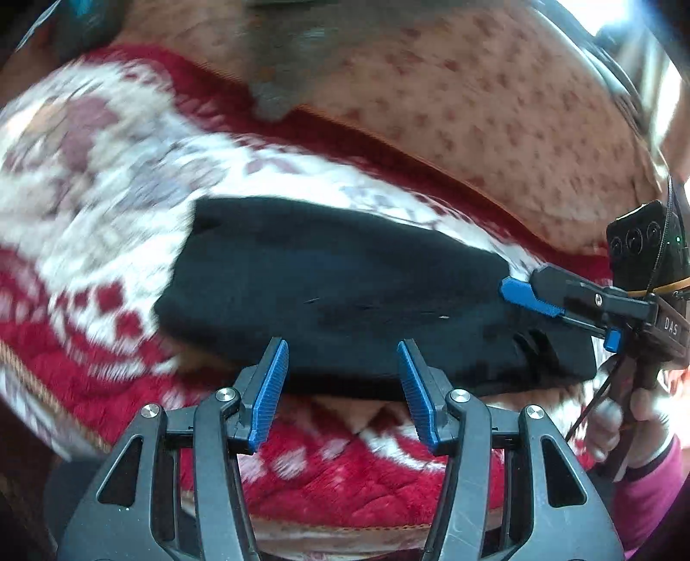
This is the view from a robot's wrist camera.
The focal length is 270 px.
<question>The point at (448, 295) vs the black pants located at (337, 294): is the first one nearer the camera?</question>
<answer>No.</answer>
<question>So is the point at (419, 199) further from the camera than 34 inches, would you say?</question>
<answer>No.</answer>
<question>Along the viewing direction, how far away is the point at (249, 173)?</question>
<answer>27.0 centimeters.</answer>
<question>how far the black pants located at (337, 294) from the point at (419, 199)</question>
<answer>25.4 centimeters.</answer>
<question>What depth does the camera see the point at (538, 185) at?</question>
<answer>43.2 centimeters.</answer>
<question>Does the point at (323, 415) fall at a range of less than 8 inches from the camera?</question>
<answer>Yes.</answer>
